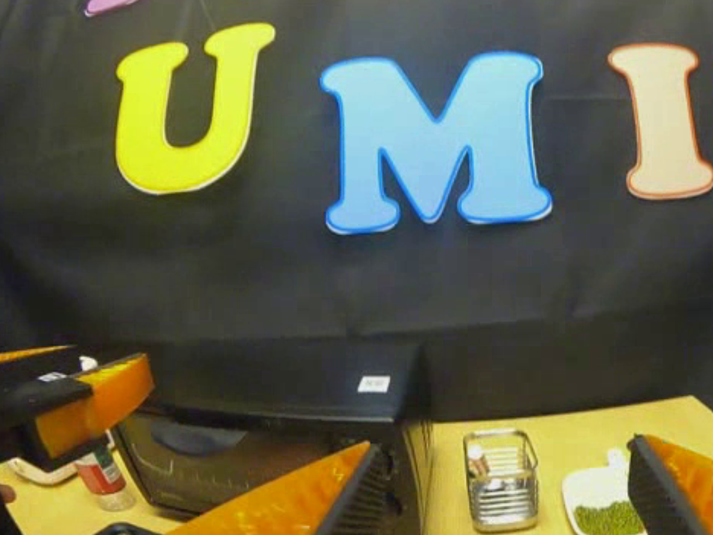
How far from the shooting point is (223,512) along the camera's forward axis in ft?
0.348

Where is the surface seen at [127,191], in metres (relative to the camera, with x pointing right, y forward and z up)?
(-0.423, 0.803, 0.143)

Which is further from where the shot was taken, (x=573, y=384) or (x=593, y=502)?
(x=573, y=384)

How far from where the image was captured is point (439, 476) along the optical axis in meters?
0.568

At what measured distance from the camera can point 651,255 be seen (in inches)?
24.94

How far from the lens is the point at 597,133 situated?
638 millimetres

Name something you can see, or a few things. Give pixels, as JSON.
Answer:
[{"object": "wire basket", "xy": [501, 480]}]

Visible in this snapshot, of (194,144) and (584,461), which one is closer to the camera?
(584,461)

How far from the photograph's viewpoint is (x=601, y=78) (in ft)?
2.065

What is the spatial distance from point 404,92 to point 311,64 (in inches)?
6.54

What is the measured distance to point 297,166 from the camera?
2.434 feet

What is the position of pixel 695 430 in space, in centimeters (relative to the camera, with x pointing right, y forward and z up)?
(44.6, 52.0, -27.0)

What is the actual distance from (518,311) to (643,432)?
275 mm

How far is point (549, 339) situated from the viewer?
0.681 m

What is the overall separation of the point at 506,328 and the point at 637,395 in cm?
25.3

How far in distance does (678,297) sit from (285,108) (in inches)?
27.80

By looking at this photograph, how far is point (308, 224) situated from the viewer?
29.42 inches
